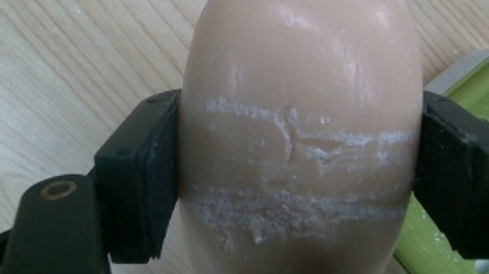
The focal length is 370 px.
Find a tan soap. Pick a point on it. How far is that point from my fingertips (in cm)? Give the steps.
Where the fingertips would meet: pixel (300, 126), depth ≈ 11.2 cm
Tan soap: pixel (300, 102), depth ≈ 7.5 cm
Forward = object depth - fingertip depth = 7.5 - 11.2 = -3.7 cm
Right of the fingertips ≈ -0.3 cm
Down from the fingertips ≈ -0.7 cm
Total distance = √(forward² + right² + down²) = √((-3.7)² + (-0.3)² + (-0.7)²) = 3.8 cm
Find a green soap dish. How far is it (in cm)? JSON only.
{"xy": [479, 83], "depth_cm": 12.9}
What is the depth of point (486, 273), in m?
0.16
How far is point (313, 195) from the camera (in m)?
0.08
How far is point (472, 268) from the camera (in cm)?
16.3
